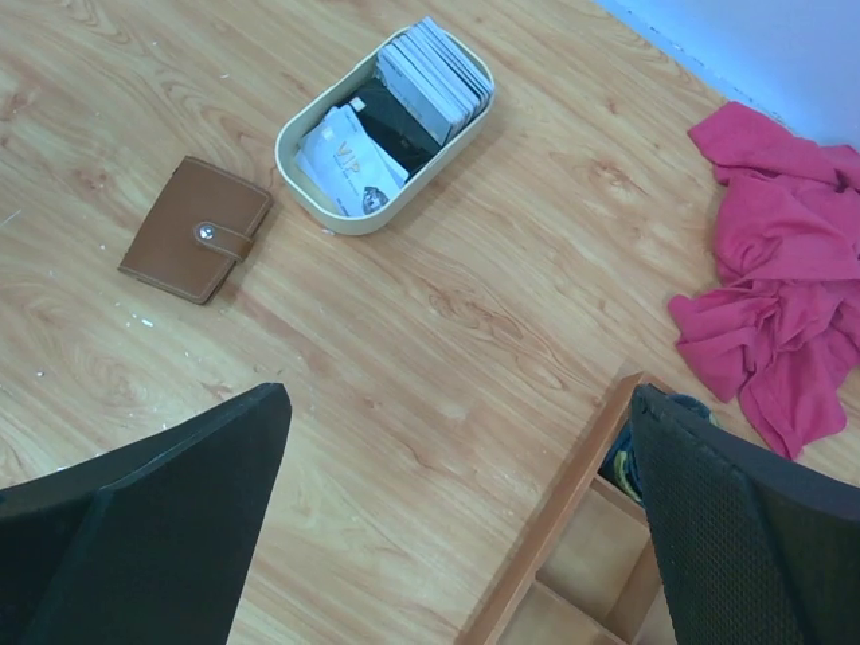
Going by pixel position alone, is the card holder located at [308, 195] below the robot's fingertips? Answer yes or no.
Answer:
No
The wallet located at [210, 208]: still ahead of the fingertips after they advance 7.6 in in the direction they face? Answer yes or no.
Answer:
Yes
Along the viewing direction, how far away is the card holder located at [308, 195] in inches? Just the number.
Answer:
18.3
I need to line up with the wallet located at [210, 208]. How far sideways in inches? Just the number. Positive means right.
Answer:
-7.8
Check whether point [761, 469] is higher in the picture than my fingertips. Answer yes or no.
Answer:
No
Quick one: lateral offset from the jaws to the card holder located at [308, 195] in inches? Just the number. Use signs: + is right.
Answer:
-5.1
